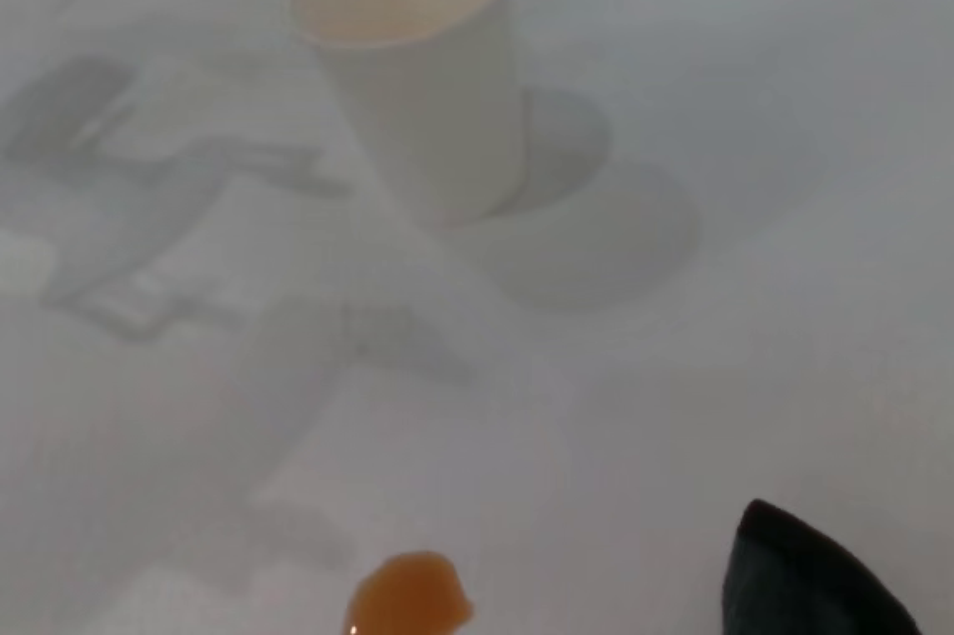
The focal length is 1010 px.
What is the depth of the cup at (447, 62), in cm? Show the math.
Actual size: about 5.9 cm
Opposite edges: (349, 117), (509, 28)
Size in pixels = sqrt((509 - 349)^2 + (117 - 28)^2) = 183 px
Depth = focal length * actual size / size in pixels = 1010 * 5.9 / 183 = 32.6 cm
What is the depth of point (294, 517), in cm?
28.3
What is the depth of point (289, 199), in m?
0.38
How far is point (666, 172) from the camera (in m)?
0.36
